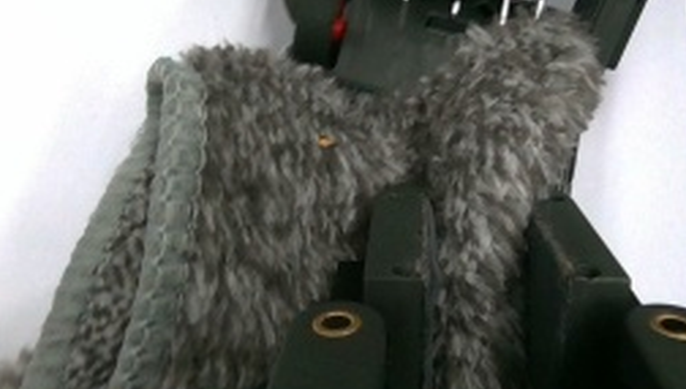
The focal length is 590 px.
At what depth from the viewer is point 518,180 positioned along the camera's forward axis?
9.4cm

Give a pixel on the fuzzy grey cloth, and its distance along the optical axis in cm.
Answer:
(249, 218), 10.7 cm

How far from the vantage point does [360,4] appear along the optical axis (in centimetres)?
13.7

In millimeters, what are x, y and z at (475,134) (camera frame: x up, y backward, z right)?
(10, -99, 23)

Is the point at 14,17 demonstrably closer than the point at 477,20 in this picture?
No

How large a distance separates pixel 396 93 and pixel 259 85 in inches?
1.12

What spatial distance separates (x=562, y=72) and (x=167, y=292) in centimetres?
8.2

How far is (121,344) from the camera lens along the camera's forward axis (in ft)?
0.322

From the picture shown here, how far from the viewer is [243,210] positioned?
108 mm

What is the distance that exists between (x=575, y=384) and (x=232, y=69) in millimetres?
92

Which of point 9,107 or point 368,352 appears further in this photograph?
point 9,107

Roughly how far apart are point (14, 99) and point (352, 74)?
92 mm

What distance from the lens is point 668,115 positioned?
0.562 feet

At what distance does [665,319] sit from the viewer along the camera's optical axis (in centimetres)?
6.7

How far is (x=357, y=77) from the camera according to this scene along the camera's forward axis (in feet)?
0.423

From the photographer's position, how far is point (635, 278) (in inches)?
6.08

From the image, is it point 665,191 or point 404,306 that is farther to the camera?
point 665,191

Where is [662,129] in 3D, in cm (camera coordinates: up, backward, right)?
(2.0, -16.9, 9.8)
